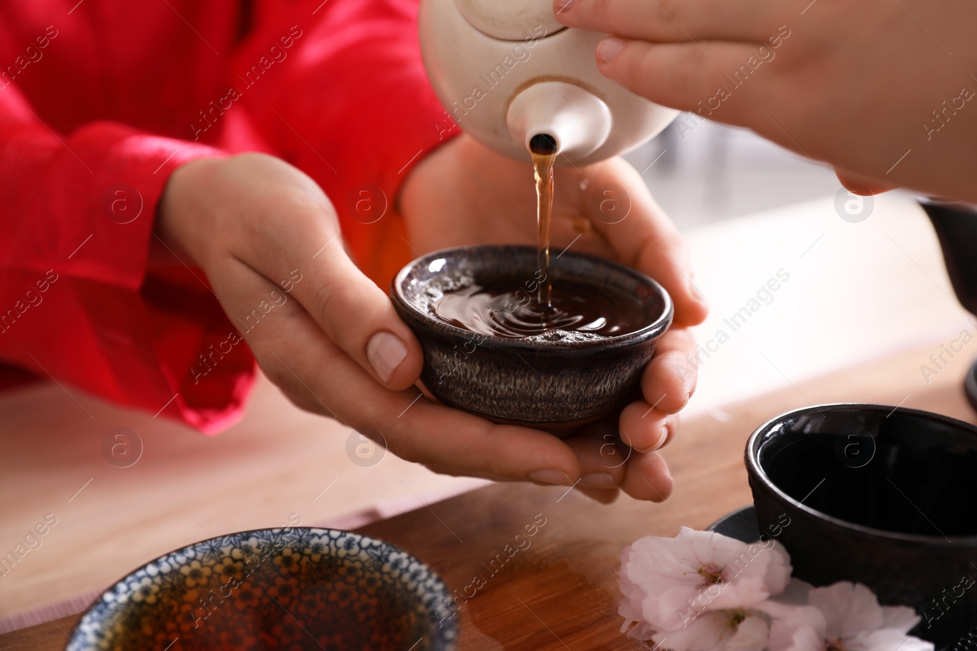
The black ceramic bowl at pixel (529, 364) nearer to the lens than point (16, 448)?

Yes

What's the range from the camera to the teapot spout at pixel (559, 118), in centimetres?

The depth is 35.4 centimetres.

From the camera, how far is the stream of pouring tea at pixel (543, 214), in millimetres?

The depth is 394 millimetres.

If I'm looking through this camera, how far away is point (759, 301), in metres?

I'd say 0.558 metres.

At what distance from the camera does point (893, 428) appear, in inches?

About 12.2 inches.

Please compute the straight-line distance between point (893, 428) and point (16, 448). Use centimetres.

They're about 29.3 centimetres apart.

